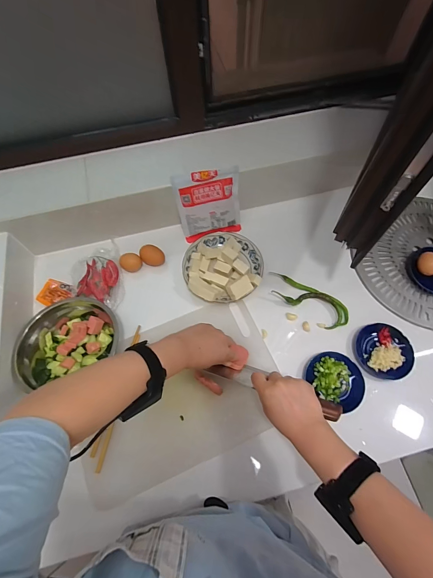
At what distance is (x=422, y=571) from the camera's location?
271 millimetres

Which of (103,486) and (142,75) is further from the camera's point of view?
(142,75)

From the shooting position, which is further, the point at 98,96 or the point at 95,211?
the point at 98,96

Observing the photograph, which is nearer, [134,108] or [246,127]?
[246,127]

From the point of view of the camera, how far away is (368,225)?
43.9 cm

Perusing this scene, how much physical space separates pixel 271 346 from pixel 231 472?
0.779 feet

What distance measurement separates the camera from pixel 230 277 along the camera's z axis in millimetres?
643

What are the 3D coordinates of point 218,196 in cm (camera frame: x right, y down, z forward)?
(0.4, -21.0, 65.5)

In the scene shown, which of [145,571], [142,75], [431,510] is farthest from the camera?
[431,510]

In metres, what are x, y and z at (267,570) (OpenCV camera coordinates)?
(0.049, 0.270, 0.278)

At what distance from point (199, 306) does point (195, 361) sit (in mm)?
213

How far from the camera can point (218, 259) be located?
0.64 meters

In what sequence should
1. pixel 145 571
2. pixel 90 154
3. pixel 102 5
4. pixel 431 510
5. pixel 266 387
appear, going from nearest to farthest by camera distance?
pixel 145 571 < pixel 266 387 < pixel 90 154 < pixel 102 5 < pixel 431 510

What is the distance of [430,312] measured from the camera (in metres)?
0.62

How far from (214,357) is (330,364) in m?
0.25

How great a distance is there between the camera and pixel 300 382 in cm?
43.4

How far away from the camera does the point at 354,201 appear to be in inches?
17.31

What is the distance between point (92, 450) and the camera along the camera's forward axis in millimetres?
515

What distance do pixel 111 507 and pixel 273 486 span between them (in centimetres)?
27.8

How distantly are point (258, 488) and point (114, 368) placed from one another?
0.36 meters

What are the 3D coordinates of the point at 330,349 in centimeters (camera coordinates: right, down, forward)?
(22.8, 12.2, 58.2)

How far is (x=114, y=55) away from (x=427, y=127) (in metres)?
0.95

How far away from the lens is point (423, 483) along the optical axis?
1.16 m
